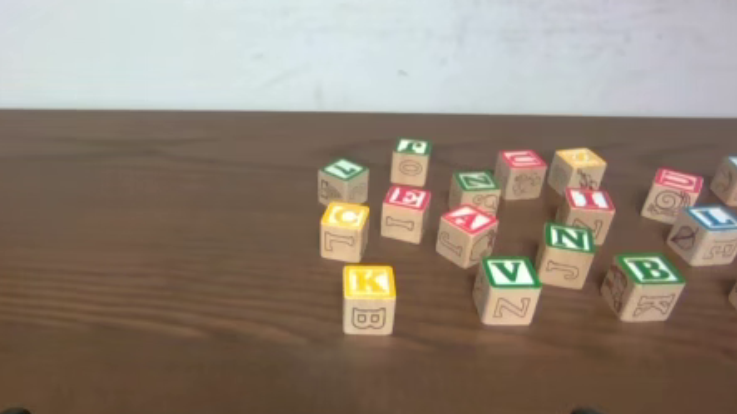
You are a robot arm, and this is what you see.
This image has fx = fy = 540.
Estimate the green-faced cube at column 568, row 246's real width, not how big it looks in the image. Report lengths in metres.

0.032 metres.

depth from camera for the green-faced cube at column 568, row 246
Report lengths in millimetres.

344 millimetres.

